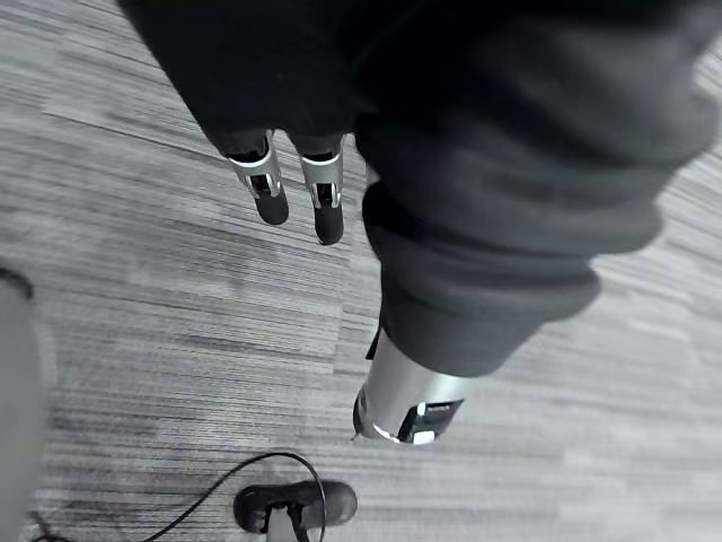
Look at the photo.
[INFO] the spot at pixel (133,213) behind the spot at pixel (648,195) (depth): 408 millimetres
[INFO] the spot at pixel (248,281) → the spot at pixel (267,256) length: 47 millimetres
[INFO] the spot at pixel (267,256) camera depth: 518 millimetres
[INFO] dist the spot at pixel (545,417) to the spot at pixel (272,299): 561 millimetres
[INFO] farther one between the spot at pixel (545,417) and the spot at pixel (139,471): the spot at pixel (545,417)
